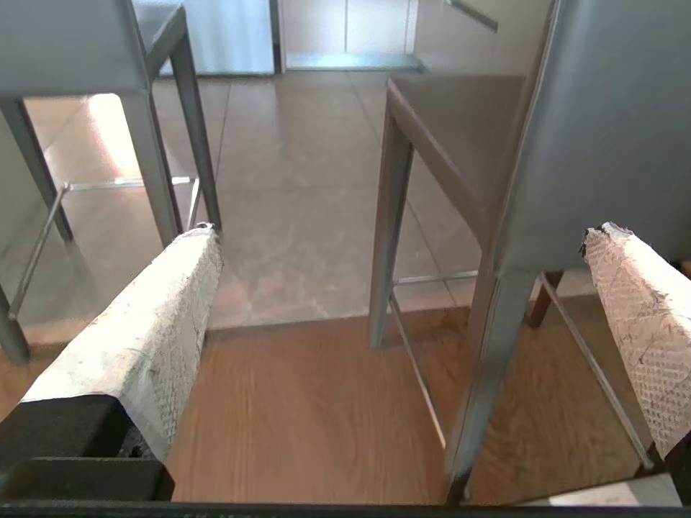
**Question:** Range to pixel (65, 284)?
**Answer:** Its depth is about 1110 mm.

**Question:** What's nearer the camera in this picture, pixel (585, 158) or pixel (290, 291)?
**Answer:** Pixel (585, 158), I think.

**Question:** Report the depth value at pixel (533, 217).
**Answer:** 339 mm from the camera.

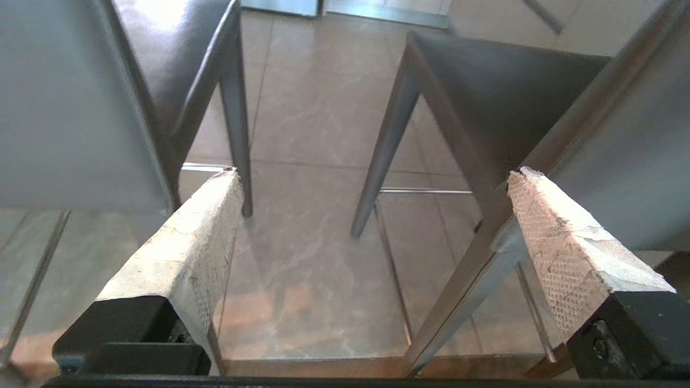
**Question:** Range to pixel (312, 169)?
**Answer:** Its depth is about 1103 mm.

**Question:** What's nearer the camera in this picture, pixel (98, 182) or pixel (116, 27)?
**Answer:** Pixel (116, 27), I think.

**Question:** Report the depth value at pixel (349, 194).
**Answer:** 1061 mm from the camera.

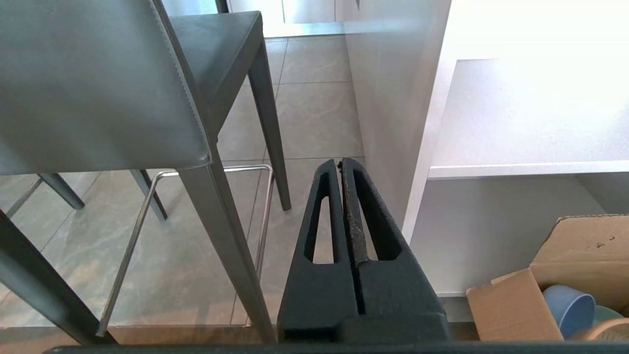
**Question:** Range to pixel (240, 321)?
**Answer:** Its depth is about 695 mm.

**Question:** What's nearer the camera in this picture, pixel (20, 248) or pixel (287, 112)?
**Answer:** Pixel (20, 248), I think.

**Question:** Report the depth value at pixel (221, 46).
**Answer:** 448 mm from the camera.

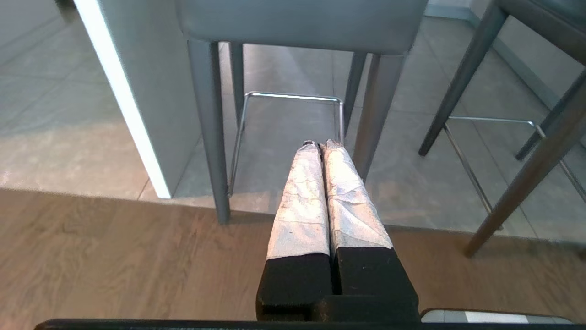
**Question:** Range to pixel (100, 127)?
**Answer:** Its depth is about 1054 mm.

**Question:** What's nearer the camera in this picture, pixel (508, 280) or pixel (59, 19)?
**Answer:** Pixel (508, 280), I think.

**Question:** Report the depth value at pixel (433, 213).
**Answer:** 900 mm from the camera.

